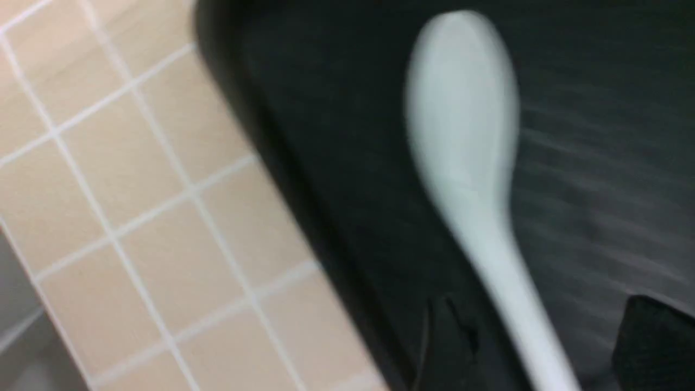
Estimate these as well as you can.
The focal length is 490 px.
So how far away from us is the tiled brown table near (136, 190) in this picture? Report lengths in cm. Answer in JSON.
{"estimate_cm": 21}
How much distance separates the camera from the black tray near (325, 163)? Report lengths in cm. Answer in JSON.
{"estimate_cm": 20}
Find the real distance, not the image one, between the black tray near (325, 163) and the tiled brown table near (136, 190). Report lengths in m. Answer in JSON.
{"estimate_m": 0.08}
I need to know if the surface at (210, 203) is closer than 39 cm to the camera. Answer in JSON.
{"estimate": true}
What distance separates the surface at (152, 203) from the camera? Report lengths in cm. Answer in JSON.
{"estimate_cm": 21}
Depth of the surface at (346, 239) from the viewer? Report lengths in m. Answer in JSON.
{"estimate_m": 0.20}
